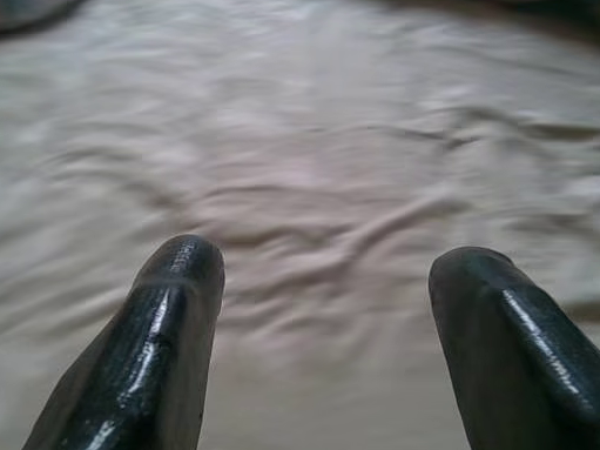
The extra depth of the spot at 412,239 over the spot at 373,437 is fourteen centimetres.
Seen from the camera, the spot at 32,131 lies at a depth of forty-five centimetres.
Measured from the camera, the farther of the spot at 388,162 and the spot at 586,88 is the spot at 586,88.
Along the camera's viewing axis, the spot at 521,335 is seven centimetres out.
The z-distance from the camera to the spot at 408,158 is fifty-three centimetres.
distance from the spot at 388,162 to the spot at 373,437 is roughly thirty centimetres
